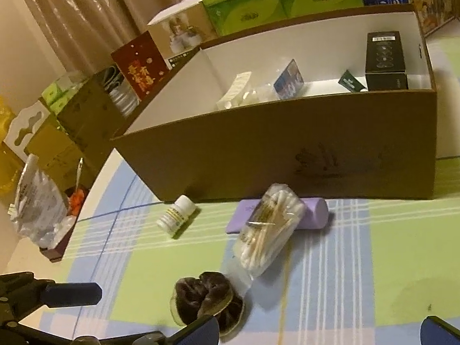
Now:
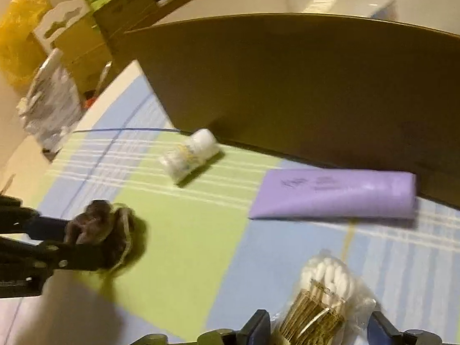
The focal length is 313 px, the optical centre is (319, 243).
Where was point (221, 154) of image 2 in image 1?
[198, 210]
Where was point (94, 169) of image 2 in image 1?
[106, 244]
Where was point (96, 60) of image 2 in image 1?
[69, 158]
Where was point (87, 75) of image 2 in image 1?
[63, 173]
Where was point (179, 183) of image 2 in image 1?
[174, 236]
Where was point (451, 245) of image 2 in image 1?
[358, 222]
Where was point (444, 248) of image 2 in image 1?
[353, 226]
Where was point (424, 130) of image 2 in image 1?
[311, 155]
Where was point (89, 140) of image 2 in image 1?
[94, 225]
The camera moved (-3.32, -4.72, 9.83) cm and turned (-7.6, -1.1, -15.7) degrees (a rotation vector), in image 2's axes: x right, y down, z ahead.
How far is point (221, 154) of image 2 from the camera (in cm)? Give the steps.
Match in image 1: (198, 210)
Lens distortion: too large to triangulate
Estimated depth ≈ 25.2 cm
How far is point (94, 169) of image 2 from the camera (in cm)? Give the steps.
Match in image 1: (106, 244)
Lens distortion: too large to triangulate
Estimated depth ≈ 27.2 cm
